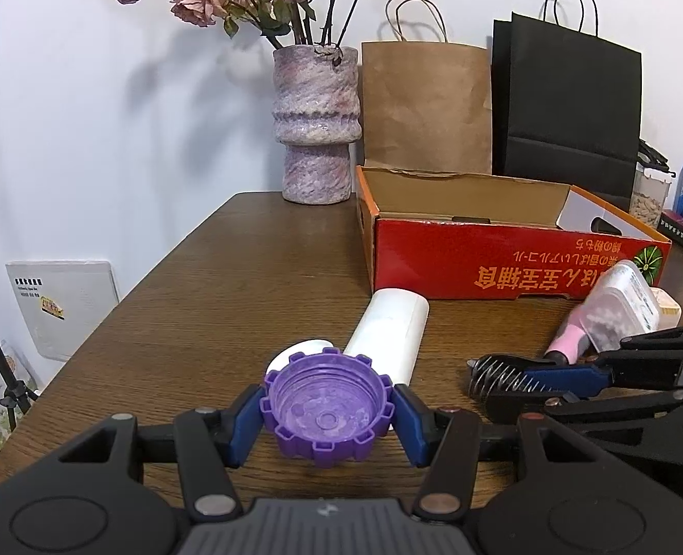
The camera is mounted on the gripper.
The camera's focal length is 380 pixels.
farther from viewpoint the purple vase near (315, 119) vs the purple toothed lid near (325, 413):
the purple vase
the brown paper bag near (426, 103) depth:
54.2 cm
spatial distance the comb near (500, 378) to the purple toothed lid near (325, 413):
11.5 cm
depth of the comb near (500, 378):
20.4 cm
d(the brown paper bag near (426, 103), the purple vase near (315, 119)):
17.7 cm
